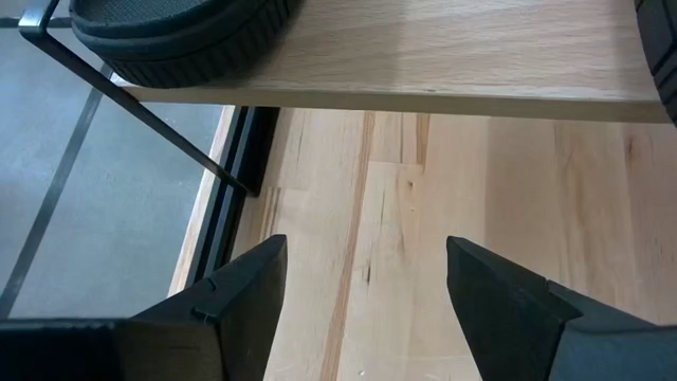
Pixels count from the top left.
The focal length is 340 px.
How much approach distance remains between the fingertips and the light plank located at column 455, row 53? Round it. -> 3 centimeters
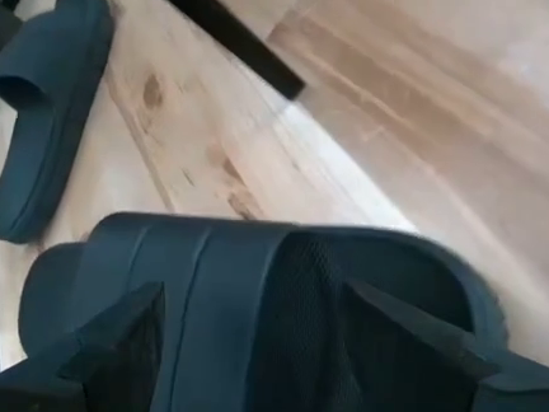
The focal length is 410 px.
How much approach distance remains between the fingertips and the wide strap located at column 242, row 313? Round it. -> 1 centimeter
